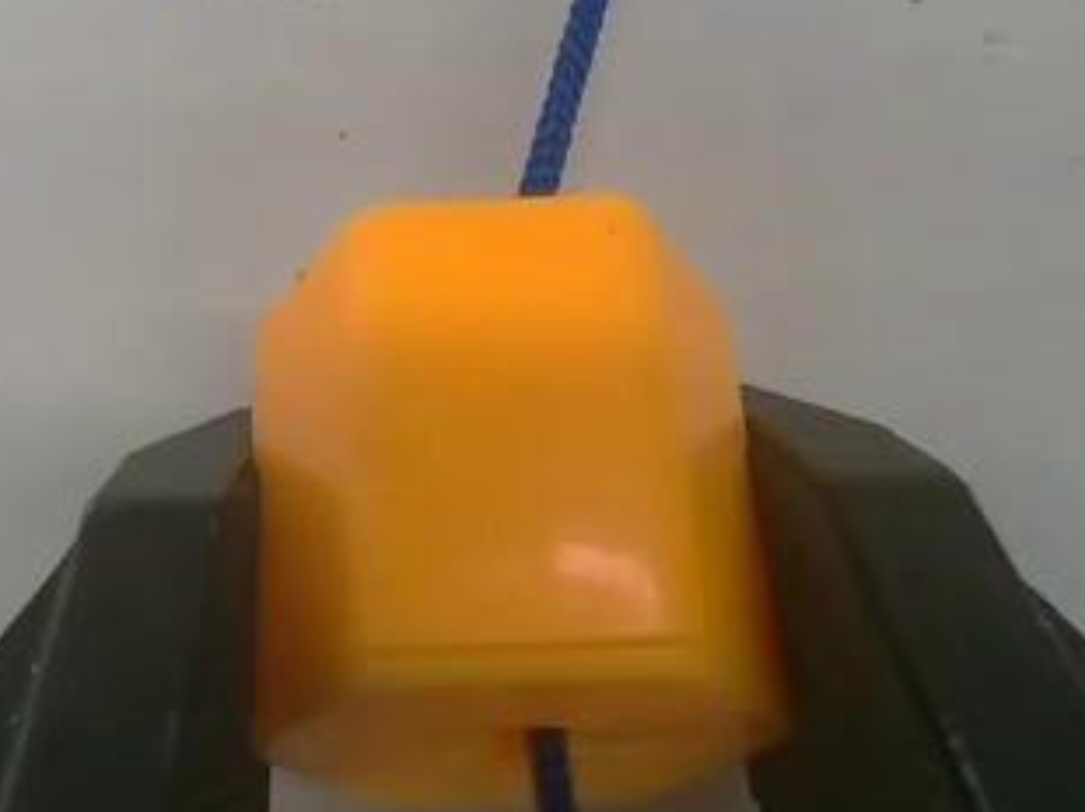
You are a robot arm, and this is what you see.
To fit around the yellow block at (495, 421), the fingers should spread 2.8 cm.
